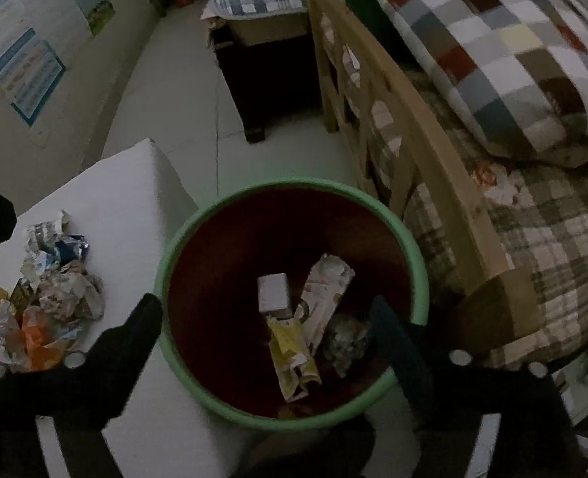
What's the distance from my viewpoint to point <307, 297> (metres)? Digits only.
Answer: 0.421
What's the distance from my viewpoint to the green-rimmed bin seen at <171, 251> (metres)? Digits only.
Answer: 0.281
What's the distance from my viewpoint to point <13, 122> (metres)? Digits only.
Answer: 0.634
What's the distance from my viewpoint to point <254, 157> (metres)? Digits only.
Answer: 0.971
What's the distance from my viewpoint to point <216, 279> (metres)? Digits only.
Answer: 0.351
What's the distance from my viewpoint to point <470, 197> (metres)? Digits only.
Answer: 0.213
